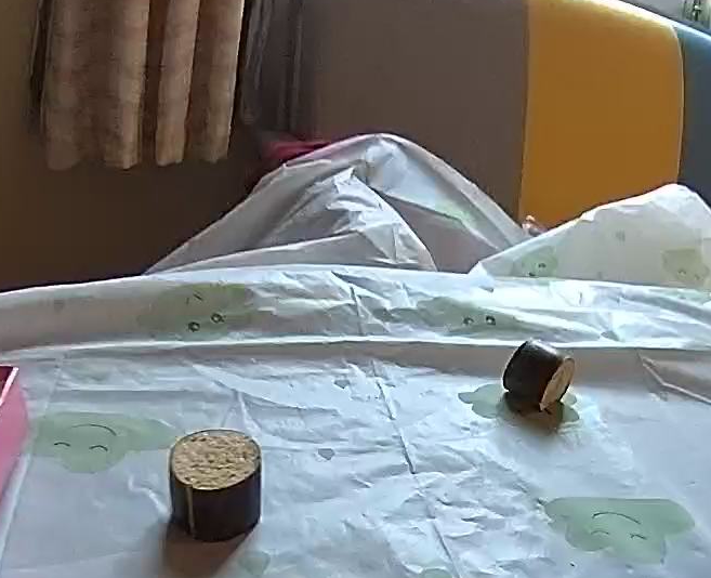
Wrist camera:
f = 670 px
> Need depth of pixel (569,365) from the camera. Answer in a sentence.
Measured from the camera, pixel (569,365) is 340 mm away.
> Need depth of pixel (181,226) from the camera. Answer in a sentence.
Measured from the camera, pixel (181,226) is 1195 mm away.
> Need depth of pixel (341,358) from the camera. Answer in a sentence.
Measured from the camera, pixel (341,358) is 360 mm away.
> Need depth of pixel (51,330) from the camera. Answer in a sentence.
Measured from the camera, pixel (51,330) is 349 mm away.
